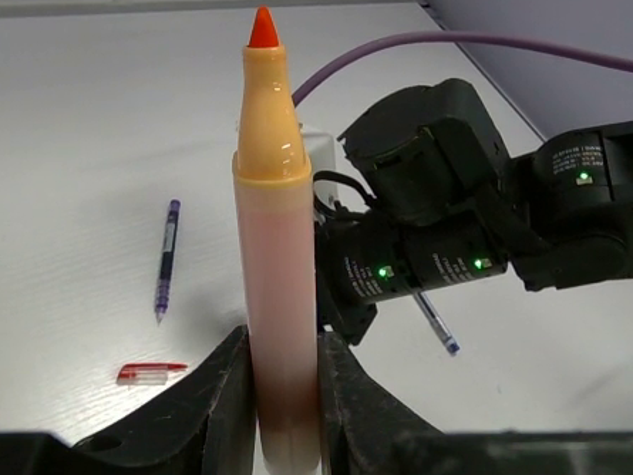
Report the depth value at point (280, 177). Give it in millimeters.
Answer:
97 millimeters.
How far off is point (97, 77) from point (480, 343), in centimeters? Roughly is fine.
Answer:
46 centimeters.
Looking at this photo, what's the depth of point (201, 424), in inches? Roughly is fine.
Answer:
3 inches.
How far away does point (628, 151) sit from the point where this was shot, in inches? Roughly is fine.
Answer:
12 inches.
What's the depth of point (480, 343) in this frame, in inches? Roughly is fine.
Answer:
21 inches.
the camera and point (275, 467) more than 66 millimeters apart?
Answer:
No.
